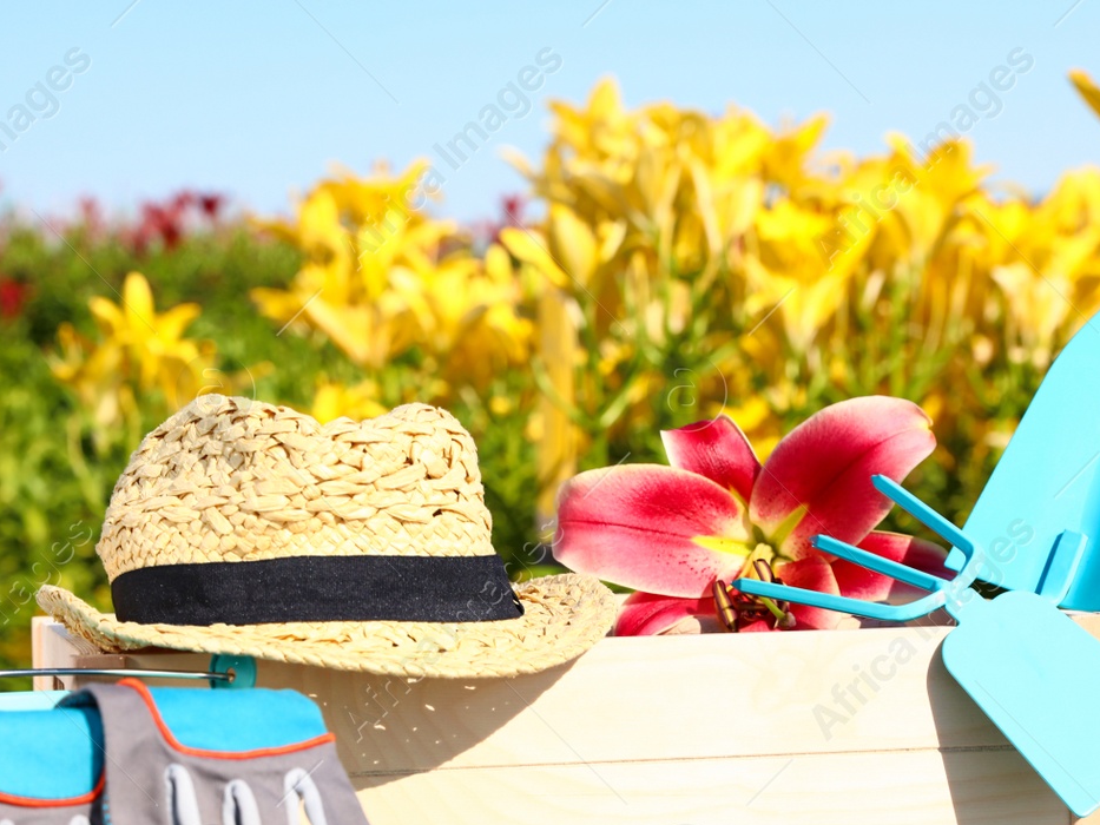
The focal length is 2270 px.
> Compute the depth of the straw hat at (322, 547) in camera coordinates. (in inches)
Depth: 34.1 in.
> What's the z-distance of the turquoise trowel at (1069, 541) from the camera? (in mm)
That's 955 mm.
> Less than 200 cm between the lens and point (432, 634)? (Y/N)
Y
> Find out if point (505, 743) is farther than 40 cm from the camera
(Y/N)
Y
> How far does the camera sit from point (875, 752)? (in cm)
It's about 93.5 cm away.
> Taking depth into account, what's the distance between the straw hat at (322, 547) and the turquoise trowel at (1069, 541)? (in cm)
32.2 cm or so.
